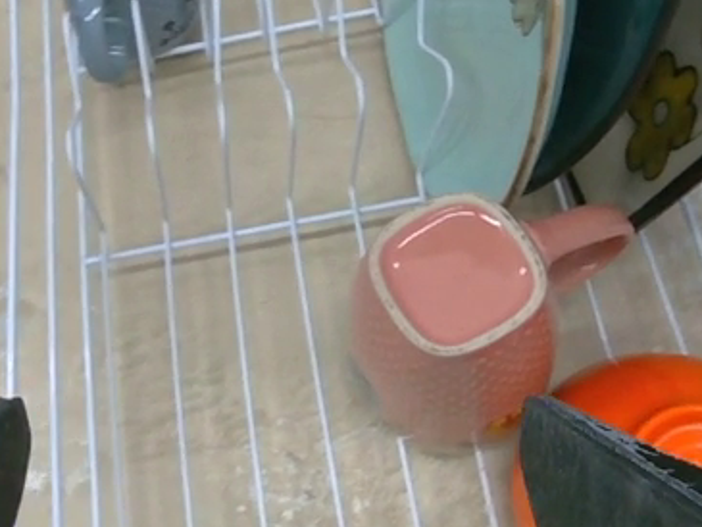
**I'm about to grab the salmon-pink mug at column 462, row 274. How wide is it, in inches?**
Probably around 2.7 in.

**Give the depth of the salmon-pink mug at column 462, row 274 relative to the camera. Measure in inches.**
The camera is 10.2 in from the salmon-pink mug at column 462, row 274.

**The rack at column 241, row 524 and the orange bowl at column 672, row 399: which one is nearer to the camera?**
It looks like the orange bowl is nearer.

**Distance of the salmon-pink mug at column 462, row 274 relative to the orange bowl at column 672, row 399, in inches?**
roughly 3.6 in

